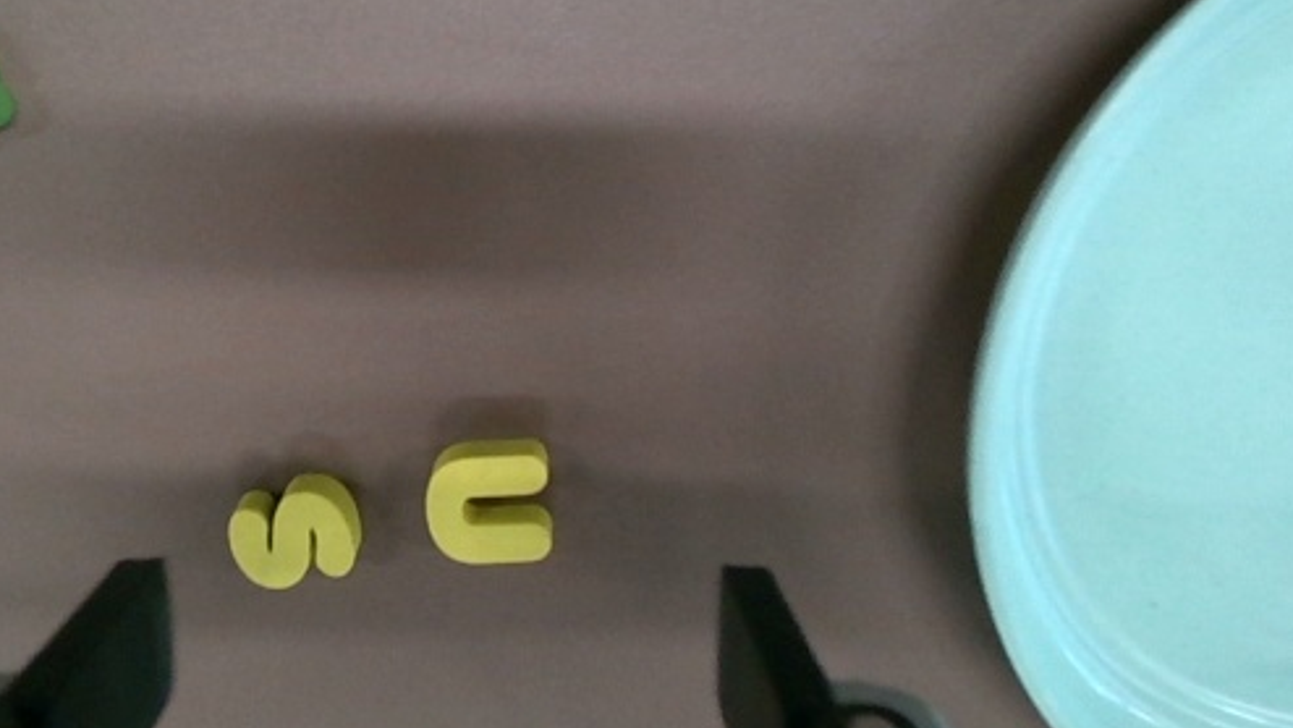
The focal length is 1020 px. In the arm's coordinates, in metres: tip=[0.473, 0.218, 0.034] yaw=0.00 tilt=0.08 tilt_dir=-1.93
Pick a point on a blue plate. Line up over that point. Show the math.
Blue plate: at (1160, 409)
Spot straight below the gripper: (467, 504)
Error right in the picture ≈ 0.135 m
Error up in the picture ≈ 0.018 m
Picture right, in the arm's axes = (cos(yaw), sin(yaw)) = (cos(0.00), sin(0.00)) = (1.000, 0.000)
Picture up, in the arm's axes = (-sin(yaw), cos(yaw)) = (0.000, 1.000)
Move = error right × picture right + error up × picture up = 0.135 × (1.000, 0.000) + 0.018 × (0.000, 1.000) = (0.135, 0.018) m
New position = tip + move = (0.473, 0.218) + (0.135, 0.018) = (0.608, 0.236) m
Length of the move = √(0.135² + 0.018²) = 0.136 m
Lined up already (within 0.02 m)? 0.136 ≥ 0.02, so no
